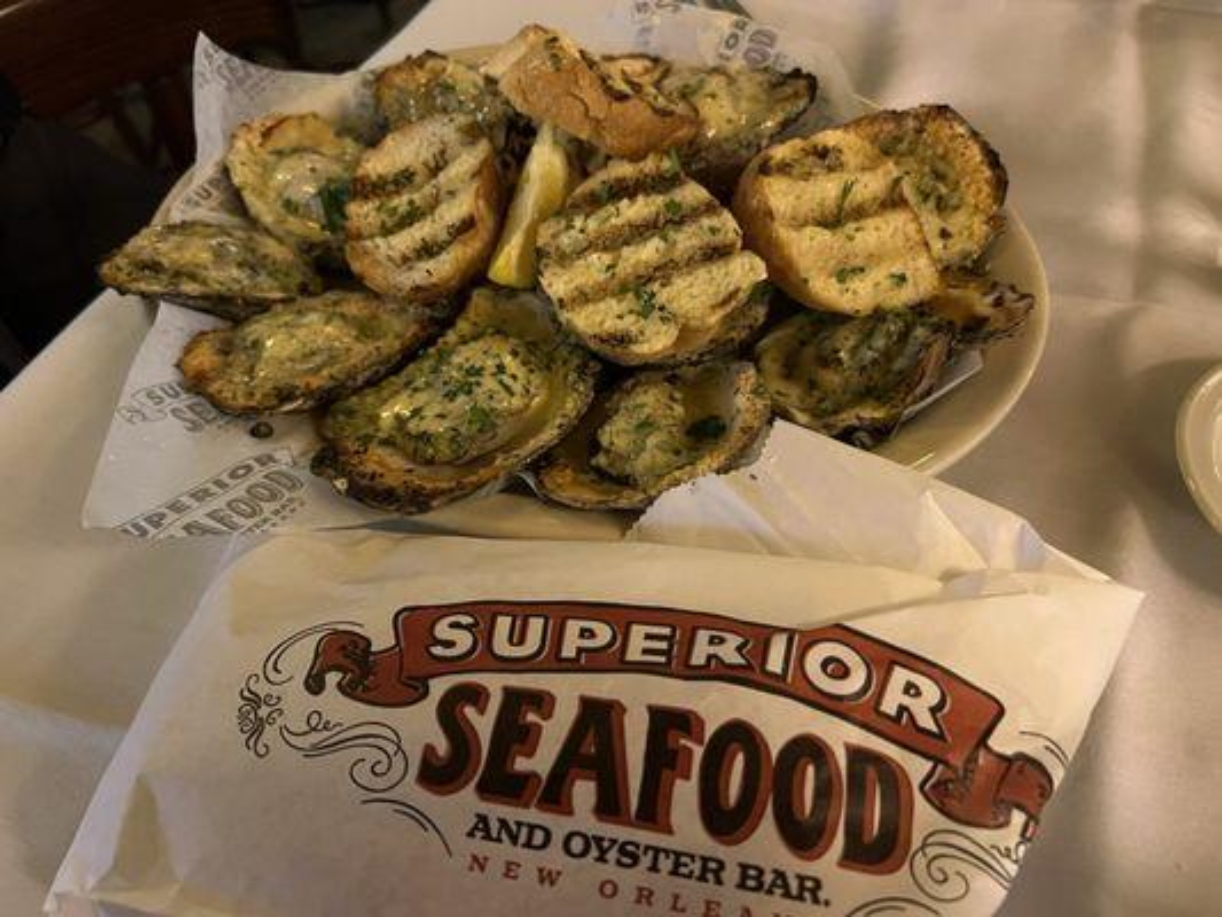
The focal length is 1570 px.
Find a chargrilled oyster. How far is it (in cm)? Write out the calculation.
Position in the image: (459, 409)
Edges: (335, 484), (572, 345)
Apparent size = sqrt((572 - 335)**2 + (484 - 345)**2) = 275 px
True size ~ 9.6 cm
Distance from the camera = focal length * true size / apparent size = 1570 * 9.6 / 275 = 54.8 cm
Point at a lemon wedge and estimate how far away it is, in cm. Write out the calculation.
Position in the image: (533, 207)
Edges: (505, 285), (558, 131)
Apparent size = sqrt((558 - 505)**2 + (285 - 131)**2) = 163 px
True size ~ 5.9 cm
Distance from the camera = focal length * true size / apparent size = 1570 * 5.9 / 163 = 56.8 cm
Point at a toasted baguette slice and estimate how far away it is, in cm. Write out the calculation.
Position in the image: (649, 267)
Edges: (558, 214), (755, 326)
Apparent size = sqrt((755 - 558)**2 + (326 - 214)**2) = 227 px
True size ~ 7.9 cm
Distance from the camera = focal length * true size / apparent size = 1570 * 7.9 / 227 = 54.6 cm
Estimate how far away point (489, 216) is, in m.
0.573
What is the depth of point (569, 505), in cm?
51.8
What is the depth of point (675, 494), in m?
0.497
